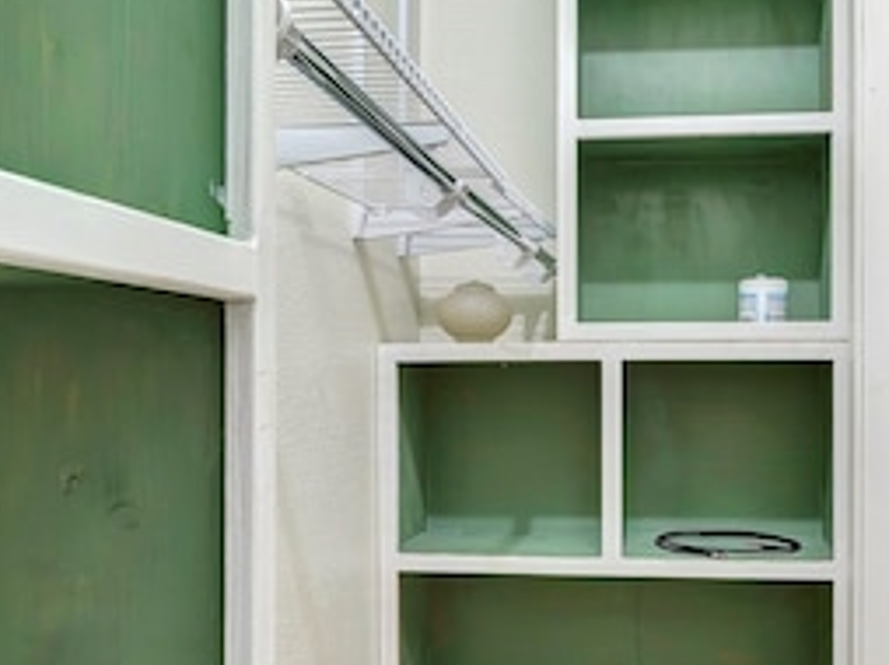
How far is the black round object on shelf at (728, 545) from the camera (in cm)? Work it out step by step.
Edge pixels: (655, 543), (802, 543)
Real size ≈ 25.1 cm
Size in pixels = 802 - 655 = 147 px
Focal length ≈ 1080 px
Depth = focal length × real size / size in pixels = 1080 × 25.1 / 147 = 184.4 cm
